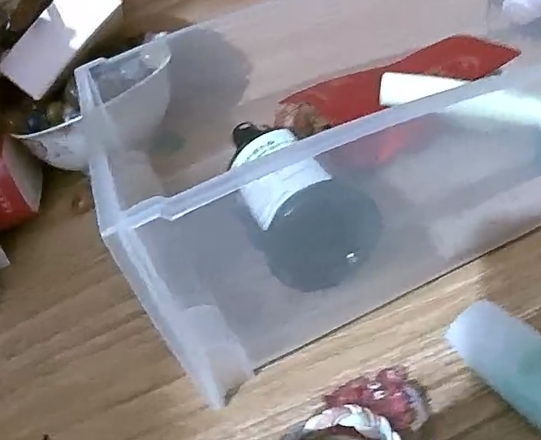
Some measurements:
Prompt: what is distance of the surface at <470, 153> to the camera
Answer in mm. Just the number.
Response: 141

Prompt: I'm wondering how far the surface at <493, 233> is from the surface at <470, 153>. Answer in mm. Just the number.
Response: 45

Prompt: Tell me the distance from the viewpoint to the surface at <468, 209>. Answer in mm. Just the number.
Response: 157

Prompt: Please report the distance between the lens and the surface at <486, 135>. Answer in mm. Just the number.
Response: 139

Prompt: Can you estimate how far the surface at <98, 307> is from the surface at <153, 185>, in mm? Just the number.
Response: 64

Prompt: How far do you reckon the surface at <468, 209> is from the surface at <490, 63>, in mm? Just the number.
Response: 121

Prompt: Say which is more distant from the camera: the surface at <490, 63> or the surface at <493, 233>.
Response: surface at <490, 63>

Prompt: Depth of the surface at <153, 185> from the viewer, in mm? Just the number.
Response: 238

